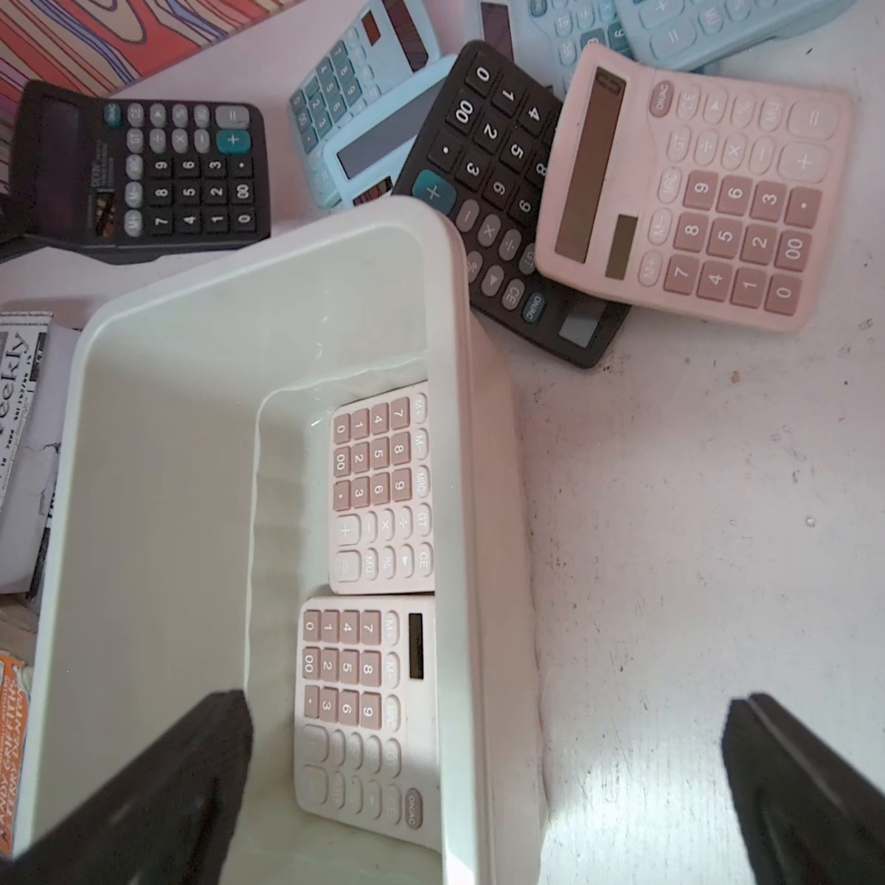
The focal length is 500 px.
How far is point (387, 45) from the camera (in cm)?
37.3
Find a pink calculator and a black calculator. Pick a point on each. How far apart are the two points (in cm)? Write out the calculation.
Pink calculator: pixel (695, 176), depth ≈ 26.4 cm
Black calculator: pixel (139, 179), depth ≈ 31.2 cm
Gap across the image ≈ 33.2 cm
Depth gap = 31.2 - 26.4 = 4.8 cm
Straight-line distance = √(gap across the image² + depth gap²) = √(33.2² + 4.8²) = 33.5 cm
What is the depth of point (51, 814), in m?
0.217
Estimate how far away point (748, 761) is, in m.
0.083
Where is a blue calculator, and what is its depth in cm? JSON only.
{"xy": [685, 35], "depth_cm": 28.2}
